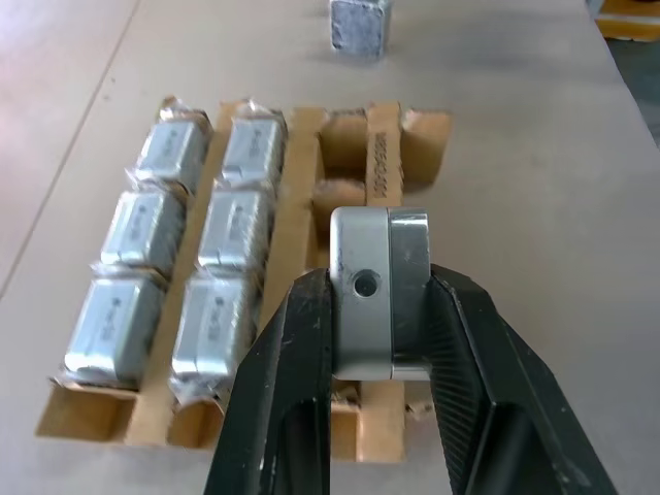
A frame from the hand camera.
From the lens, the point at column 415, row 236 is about 0.09 meters away.
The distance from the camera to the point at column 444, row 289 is 0.08 meters.
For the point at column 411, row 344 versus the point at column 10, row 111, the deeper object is the point at column 10, row 111.
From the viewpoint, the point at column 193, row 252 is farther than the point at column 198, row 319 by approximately 0.03 meters.
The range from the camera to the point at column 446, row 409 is 0.07 meters.
